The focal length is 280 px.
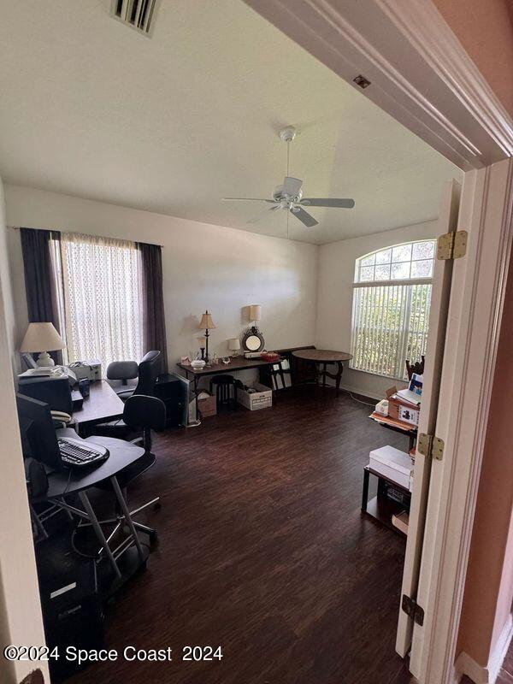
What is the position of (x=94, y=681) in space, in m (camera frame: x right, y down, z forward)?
(-0.71, 1.49, 1.24)

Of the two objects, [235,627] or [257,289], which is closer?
[235,627]

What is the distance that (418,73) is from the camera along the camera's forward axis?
0.61 metres

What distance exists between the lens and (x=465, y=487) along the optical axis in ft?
3.38

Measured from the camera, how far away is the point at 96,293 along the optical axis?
348cm

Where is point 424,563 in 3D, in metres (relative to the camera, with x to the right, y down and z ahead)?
(0.69, 0.91, 1.16)

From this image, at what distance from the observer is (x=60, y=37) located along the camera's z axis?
1.41 m

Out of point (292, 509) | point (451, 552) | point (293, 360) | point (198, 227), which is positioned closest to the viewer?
point (451, 552)

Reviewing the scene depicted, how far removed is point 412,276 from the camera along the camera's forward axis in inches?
168

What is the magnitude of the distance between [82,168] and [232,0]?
2054mm

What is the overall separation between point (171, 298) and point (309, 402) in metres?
2.71

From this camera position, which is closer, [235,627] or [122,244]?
[235,627]

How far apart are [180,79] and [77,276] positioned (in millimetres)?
2499

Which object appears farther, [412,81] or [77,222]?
[77,222]

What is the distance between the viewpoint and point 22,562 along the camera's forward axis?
46 cm

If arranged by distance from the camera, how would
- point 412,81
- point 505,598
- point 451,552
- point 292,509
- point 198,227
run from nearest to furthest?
point 412,81 < point 451,552 < point 505,598 < point 292,509 < point 198,227

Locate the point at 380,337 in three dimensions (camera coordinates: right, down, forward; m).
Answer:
(2.09, -0.08, 4.73)

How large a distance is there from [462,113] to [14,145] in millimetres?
3046

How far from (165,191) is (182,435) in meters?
2.85

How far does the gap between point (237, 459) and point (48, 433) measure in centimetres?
192

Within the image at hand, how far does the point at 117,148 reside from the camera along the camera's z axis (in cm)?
232

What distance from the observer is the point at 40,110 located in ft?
6.16

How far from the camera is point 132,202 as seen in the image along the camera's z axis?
344cm
